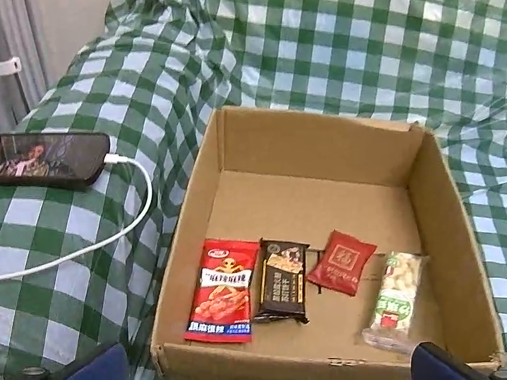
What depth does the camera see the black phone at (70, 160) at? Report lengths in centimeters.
38.7 centimeters or so.
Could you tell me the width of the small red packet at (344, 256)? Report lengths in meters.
0.049 meters wide.
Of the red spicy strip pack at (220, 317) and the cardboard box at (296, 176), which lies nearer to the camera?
the red spicy strip pack
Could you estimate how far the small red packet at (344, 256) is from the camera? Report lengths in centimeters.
Approximately 48.8 centimeters.
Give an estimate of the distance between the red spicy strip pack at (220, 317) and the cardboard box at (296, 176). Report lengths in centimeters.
approx 25.1 centimeters
